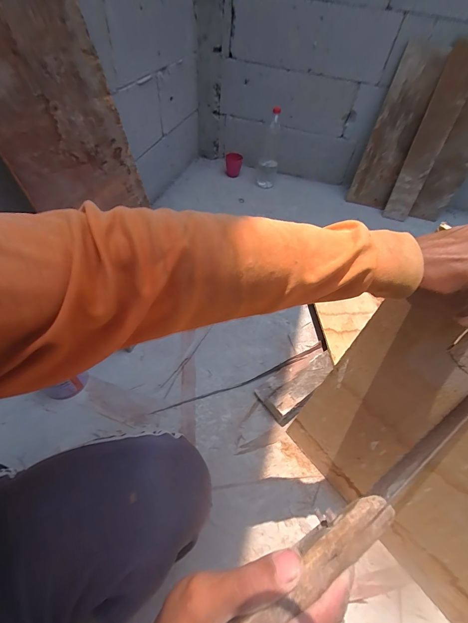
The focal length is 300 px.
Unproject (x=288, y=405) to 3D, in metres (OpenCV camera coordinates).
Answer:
(0.126, 0.217, 0.687)

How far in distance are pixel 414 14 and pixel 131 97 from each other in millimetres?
924

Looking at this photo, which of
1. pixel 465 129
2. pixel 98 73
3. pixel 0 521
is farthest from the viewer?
pixel 465 129

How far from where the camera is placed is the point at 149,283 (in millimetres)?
203

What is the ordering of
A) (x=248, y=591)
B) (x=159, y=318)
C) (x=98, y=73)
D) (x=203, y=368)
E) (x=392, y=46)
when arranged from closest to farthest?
(x=248, y=591), (x=159, y=318), (x=98, y=73), (x=203, y=368), (x=392, y=46)

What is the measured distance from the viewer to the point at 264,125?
1201mm

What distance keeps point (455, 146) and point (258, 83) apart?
0.79 m

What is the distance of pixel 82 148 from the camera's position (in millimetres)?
557

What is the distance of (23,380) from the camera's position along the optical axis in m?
0.21

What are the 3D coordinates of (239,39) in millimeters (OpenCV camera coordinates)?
(21, -988, 1076)

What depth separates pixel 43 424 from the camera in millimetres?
672

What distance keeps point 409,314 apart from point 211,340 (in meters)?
0.56

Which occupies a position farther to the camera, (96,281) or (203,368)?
(203,368)

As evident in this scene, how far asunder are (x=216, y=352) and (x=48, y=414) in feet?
1.39

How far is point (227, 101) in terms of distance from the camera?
1231mm

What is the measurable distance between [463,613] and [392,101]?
4.630 ft

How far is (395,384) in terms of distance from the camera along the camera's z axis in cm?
42.7

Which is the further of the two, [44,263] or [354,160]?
[354,160]

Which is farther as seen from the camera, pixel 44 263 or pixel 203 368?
pixel 203 368

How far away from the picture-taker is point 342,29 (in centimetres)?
98.3

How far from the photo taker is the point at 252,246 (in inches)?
8.55

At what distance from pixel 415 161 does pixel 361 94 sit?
0.33m

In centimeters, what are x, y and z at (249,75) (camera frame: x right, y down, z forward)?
(6.0, -89.6, 112.7)
